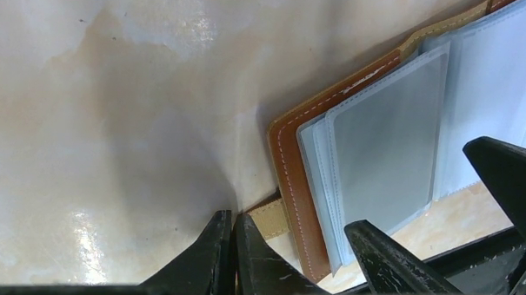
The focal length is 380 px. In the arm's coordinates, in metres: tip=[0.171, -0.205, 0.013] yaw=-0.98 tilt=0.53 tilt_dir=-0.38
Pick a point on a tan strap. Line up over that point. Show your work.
Tan strap: at (267, 213)
Spot straight below the gripper: (227, 217)
Error right in the image ≈ 0.018 m
Error up in the image ≈ -0.004 m
Image right, in the arm's axes = (cos(yaw), sin(yaw)) = (cos(-0.98), sin(-0.98)) = (0.557, -0.830)
Image up, in the arm's axes = (-sin(yaw), cos(yaw)) = (0.830, 0.557)
Move = error right × image right + error up × image up = 0.018 × (0.557, -0.830) + (-0.004) × (0.830, 0.557) = (0.007, -0.017) m
Goal = tip + move = (0.171, -0.205) + (0.007, -0.017) = (0.178, -0.222) m
Distance to move = √(0.007² + (-0.017)²) = 0.018 m
Lined up before the move (within 0.02 m)? 0.018 < 0.02, so yes
